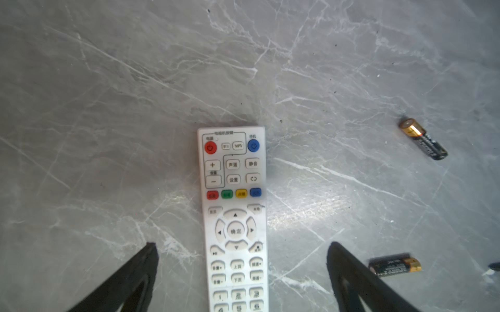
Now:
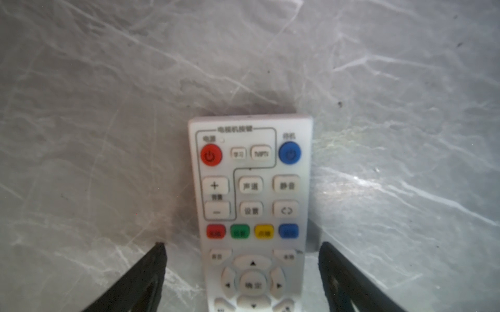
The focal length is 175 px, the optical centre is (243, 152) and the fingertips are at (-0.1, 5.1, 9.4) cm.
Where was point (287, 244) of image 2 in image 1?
[255, 200]
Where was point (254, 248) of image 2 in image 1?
[236, 204]
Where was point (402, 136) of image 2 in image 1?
[316, 138]
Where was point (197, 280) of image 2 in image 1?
[195, 247]
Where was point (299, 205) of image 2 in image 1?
[260, 175]
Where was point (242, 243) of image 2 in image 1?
[228, 201]
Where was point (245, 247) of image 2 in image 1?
[230, 204]
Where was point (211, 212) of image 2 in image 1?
[210, 181]
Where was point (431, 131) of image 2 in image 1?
[330, 136]
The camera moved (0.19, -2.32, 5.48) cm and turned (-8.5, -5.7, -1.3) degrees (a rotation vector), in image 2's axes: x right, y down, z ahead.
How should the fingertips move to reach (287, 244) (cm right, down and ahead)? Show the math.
Match in image 1: (255, 200)
Lens distortion: small
Corrected for the turn = (255, 200) rotated by (8.5, 5.7, 1.3) degrees = (271, 174)
Shift in y = 174 - 244 = -70 px
Pixels from centre = 174 - 152 = 22 px
Depth = (focal length · move down - pixels from centre · move ahead) / shift = (175 · (-2.32) - 22 · 5.48) / (-70) = (-406 - 120.56) / (-70) = -526.56 / (-70) = 7.5 cm
Right of the camera ≈ 1.9 cm
Down from the camera ≈ 3.7 cm
From the fingertips = (right, down, depth) - fingertips = (1.9, 3.7, 7.5) - (-0.1, 5.1, 9.4) = (2.0, -1.4, -1.9) cm
Between the fingers? no
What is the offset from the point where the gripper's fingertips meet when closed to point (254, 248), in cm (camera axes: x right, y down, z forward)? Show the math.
Match in image 1: (236, 204)
Lens distortion: small
Corrected for the turn = (236, 204) rotated by (8.5, 5.7, 1.3) degrees = (253, 177)
Shift in y = 177 - 248 = -71 px
Pixels from centre = 177 - 152 = 25 px
Depth = (focal length · move down - pixels from centre · move ahead) / shift = (175 · (-2.32) - 25 · 5.48) / (-71) = (-406 - 137) / (-71) = -543 / (-71) = 7.6 cm
Right of the camera ≈ 0.5 cm
Down from the camera ≈ 3.9 cm
From the fingertips = (right, down, depth) - fingertips = (0.5, 3.9, 7.6) - (-0.1, 5.1, 9.4) = (0.6, -1.2, -1.8) cm
Between the fingers? no
